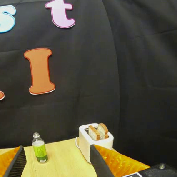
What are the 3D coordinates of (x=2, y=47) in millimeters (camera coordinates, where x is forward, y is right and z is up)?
(633, -493, 285)

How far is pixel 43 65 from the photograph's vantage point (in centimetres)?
76.3

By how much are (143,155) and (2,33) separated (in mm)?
1337

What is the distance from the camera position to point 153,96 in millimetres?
778

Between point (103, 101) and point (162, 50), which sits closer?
point (162, 50)

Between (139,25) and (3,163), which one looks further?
(139,25)

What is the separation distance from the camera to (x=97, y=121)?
0.981 metres

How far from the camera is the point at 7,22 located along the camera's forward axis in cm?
61.9

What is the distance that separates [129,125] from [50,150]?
1.927 ft

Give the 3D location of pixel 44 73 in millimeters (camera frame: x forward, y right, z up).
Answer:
(774, -262, 101)

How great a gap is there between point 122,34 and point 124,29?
0.149 feet

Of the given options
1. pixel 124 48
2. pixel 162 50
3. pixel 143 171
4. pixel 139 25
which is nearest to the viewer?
pixel 143 171

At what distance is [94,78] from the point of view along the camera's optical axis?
921 millimetres

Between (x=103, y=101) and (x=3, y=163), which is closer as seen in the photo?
(x=3, y=163)

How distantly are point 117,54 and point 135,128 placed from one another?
0.620 meters

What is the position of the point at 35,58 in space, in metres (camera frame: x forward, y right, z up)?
(0.737, -0.307, 0.207)

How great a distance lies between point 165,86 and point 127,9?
649 mm

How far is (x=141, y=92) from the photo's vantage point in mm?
846

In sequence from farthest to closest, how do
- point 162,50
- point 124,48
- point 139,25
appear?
1. point 124,48
2. point 139,25
3. point 162,50

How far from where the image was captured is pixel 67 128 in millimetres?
891

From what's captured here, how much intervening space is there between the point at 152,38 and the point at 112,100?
583 millimetres

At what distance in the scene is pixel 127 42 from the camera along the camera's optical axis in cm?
87.9

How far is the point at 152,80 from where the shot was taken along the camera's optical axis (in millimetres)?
776
